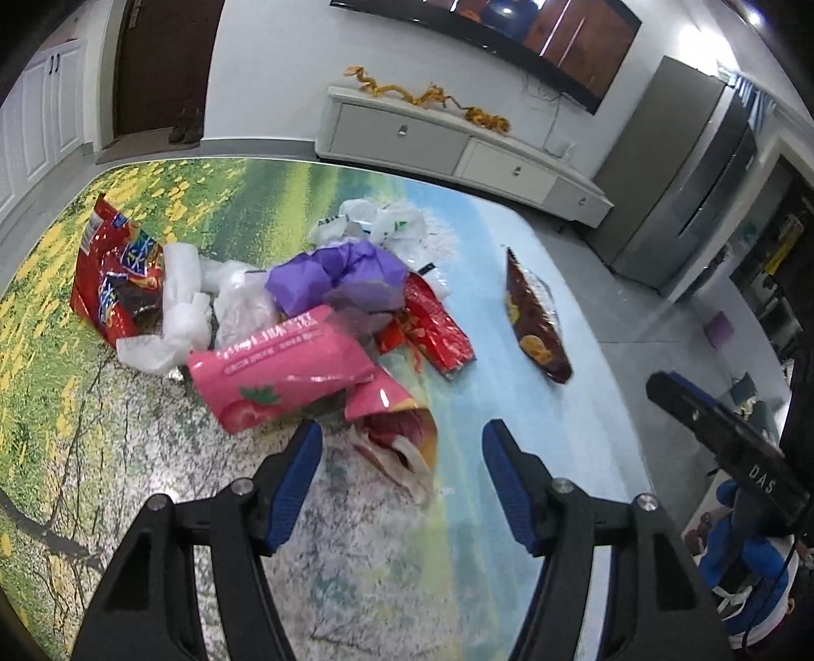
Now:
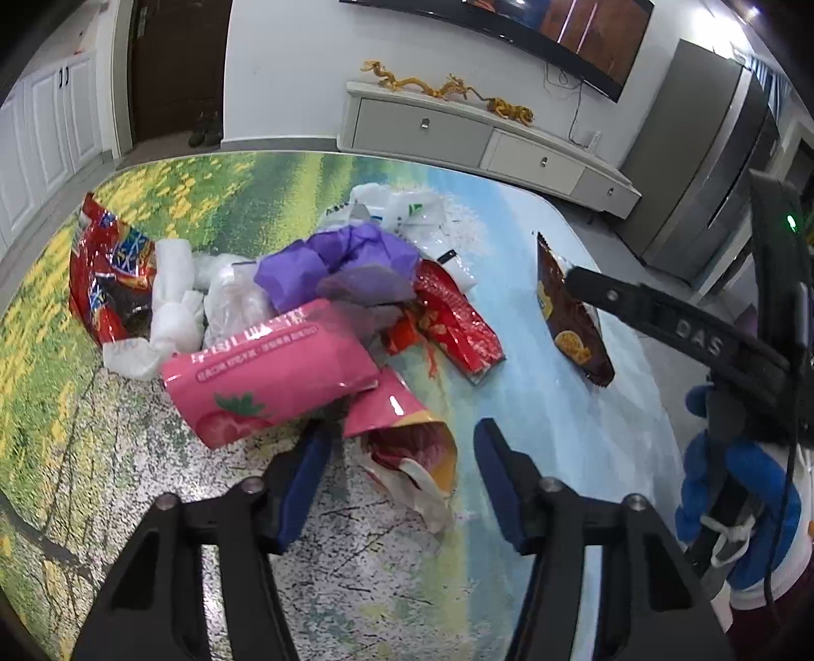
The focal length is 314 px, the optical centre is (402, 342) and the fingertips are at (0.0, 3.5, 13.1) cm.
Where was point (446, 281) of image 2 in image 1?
[425, 291]
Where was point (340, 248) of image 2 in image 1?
[341, 263]
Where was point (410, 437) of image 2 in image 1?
[397, 423]
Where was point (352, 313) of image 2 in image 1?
[353, 319]
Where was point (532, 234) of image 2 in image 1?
[502, 247]
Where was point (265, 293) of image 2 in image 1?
[273, 298]
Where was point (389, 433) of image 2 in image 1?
[380, 420]
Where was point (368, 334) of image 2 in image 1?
[366, 336]
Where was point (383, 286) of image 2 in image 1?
[381, 297]
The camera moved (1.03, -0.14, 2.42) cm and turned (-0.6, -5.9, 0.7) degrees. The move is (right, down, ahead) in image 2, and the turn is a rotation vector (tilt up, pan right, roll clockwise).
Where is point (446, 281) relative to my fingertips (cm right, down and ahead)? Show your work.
Same point in image 1: (425, 291)
Lens distortion: too large to triangulate
Depth ≈ 17.1 cm
Right of the camera = (x - centre x) * depth / focal length = (446 - 402) * 17.1 / 314 = 2.4 cm
Down from the camera = (y - centre y) * depth / focal length = (281 - 342) * 17.1 / 314 = -3.3 cm
Offset = (right, down, depth) - fingertips = (2.4, -3.3, 17.1) - (0.0, 3.5, 13.1) = (2.4, -6.8, 4.0) cm
Between the fingers? no
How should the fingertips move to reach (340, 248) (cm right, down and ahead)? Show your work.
Same point in image 1: (341, 263)
Lens distortion: small
Without the rotation = (341, 263) rotated by (0.6, 5.9, -0.7) degrees = (373, 261)
Shift in x = 373 - 340 = 33 px
Pixels from centre = 373 - 402 = -29 px
Depth = (focal length * move right - pixels from centre * move ahead) / shift = (314 * 1.03 - (-29) * 2.42) / 33 = (323.42 - (-70.18)) / 33 = 393.6 / 33 = 11.9 cm
Right of the camera ≈ -2.5 cm
Down from the camera ≈ -3.7 cm
Offset = (right, down, depth) - fingertips = (-2.5, -3.7, 11.9) - (0.0, 3.5, 13.1) = (-2.5, -7.2, -1.2) cm
Between the fingers? no
